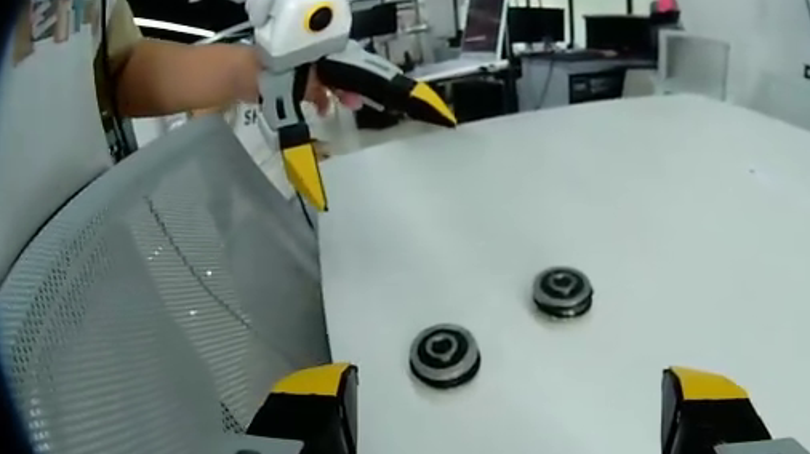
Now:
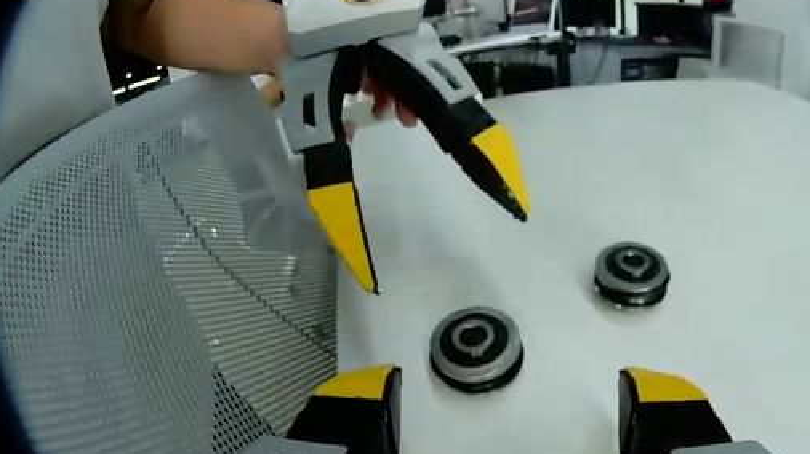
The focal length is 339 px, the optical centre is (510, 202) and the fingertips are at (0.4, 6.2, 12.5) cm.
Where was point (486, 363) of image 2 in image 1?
[453, 365]
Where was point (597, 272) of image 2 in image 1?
[534, 292]
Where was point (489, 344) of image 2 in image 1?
[453, 351]
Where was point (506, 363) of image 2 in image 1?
[468, 364]
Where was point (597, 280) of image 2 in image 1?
[534, 298]
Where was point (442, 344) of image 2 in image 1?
[419, 352]
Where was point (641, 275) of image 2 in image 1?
[569, 293]
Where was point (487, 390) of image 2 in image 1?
[455, 386]
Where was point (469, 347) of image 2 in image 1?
[439, 354]
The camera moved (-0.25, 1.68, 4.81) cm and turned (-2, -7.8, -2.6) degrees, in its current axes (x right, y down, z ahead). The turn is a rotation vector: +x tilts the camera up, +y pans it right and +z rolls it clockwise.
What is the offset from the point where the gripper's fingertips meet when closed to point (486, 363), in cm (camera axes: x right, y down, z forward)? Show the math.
In image 1: (453, 365)
Lens distortion: too large to triangulate
Depth by eye ~ 13.2 cm
Right of the camera ~ -1.0 cm
Down from the camera ~ 6.8 cm
Offset = (right, down, depth) - fingertips = (-1.0, 6.8, 13.2) - (0.4, 6.2, 12.5) = (-1.4, 0.6, 0.7) cm
Would the fingertips close on that exact spot? maybe
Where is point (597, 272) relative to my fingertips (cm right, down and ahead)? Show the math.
In image 1: (534, 292)
Lens distortion: too large to triangulate
Depth by eye ~ 17.7 cm
Right of the camera ~ 4.8 cm
Down from the camera ~ 3.8 cm
Offset = (right, down, depth) - fingertips = (4.8, 3.8, 17.7) - (0.4, 6.2, 12.5) = (4.4, -2.4, 5.2) cm
Would the fingertips close on that exact spot? no
